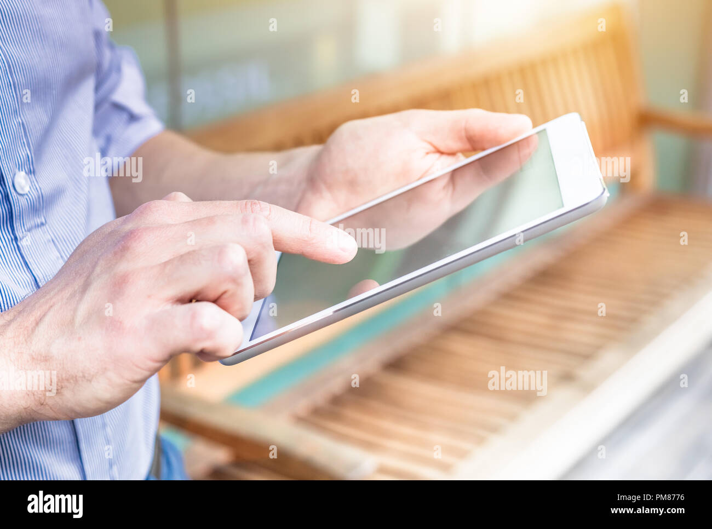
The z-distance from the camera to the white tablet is 47.2cm.
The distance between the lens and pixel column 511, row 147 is 50.0cm.
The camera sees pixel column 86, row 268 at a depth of 37.8cm.
